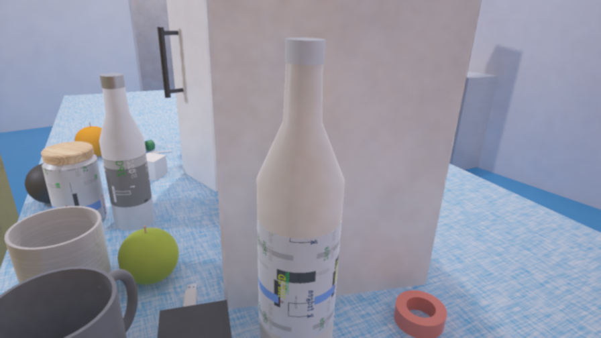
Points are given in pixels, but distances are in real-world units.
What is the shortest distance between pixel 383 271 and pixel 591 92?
7.389 feet

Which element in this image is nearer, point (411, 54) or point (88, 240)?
point (411, 54)

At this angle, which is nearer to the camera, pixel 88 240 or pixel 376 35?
pixel 376 35

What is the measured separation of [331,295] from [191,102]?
0.47 m

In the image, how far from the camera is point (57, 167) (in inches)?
21.23

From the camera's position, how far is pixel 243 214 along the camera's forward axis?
1.296ft

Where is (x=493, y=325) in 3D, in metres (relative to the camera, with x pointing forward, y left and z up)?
(0.427, -0.217, -0.176)

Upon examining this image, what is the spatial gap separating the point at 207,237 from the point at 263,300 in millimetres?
245

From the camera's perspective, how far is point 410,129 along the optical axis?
15.64 inches

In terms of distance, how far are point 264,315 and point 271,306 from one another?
0.070 ft

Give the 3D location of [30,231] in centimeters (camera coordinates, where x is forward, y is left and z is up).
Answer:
(42.5, 30.2, -7.0)

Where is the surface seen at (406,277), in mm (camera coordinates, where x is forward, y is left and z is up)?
(477, -133, -136)

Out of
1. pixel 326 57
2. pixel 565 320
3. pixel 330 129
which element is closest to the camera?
pixel 326 57

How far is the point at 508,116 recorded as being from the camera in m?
2.45

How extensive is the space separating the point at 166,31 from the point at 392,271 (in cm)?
52.8

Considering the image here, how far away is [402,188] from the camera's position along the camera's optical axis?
42.4 centimetres

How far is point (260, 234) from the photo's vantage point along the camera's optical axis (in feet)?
1.08

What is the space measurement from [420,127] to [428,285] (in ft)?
0.71

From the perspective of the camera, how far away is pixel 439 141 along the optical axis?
41.0 centimetres

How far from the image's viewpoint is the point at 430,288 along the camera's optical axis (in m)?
0.48

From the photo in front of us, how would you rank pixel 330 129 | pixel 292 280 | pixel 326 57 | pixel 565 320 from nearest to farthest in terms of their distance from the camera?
pixel 292 280 < pixel 326 57 < pixel 330 129 < pixel 565 320

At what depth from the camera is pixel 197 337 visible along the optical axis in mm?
334
